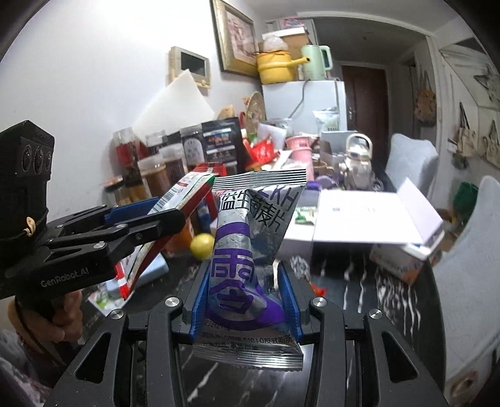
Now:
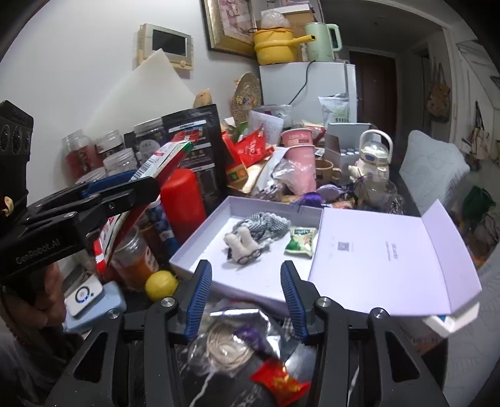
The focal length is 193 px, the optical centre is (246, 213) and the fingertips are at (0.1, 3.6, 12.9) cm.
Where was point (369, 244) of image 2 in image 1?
[355, 209]
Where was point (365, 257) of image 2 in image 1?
[353, 217]
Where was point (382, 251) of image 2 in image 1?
[365, 213]
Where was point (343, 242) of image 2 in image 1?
[336, 208]
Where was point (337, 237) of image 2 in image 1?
[331, 206]
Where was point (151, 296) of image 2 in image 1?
[196, 252]
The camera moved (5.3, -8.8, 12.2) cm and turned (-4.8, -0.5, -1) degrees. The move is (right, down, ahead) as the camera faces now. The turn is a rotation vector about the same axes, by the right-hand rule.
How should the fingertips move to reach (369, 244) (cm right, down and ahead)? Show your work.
Same point in image 1: (355, 209)
Lens distortion: too large to triangulate
Depth ≈ 25.7 cm
Right of the camera ≈ 19.5 cm
Down from the camera ≈ 4.9 cm
From the fingertips = (right, down, depth) − fingertips = (19.5, 4.9, 25.7) − (0.1, 3.6, 12.9) = (19.4, 1.3, 12.8) cm
Would closing now pinch that exact spot? no
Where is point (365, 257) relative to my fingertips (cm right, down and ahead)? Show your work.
Same point in image 1: (353, 217)
Lens distortion: too large to triangulate
Depth ≈ 23.9 cm
Right of the camera ≈ 17.6 cm
Down from the camera ≈ 6.4 cm
From the fingertips = (right, down, depth) − fingertips = (17.6, 6.4, 23.9) − (0.1, 3.6, 12.9) = (17.5, 2.8, 11.0) cm
Would closing now pinch that exact spot? no
